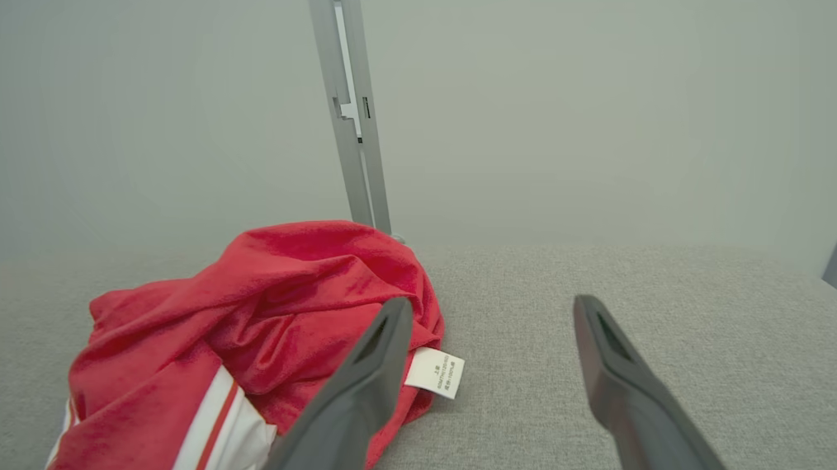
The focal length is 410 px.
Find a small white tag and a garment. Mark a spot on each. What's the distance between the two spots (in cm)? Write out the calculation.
Small white tag: pixel (434, 373), depth ≈ 24.4 cm
Garment: pixel (215, 350), depth ≈ 22.2 cm
Gap across the image ≈ 12.1 cm
Depth gap = 24.4 - 22.2 = 2.2 cm
Distance = √(gap across the image² + depth gap²) = √(12.1² + 2.2²) = 12.3 cm
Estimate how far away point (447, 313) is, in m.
0.339
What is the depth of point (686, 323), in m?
0.329
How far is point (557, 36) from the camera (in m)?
0.656
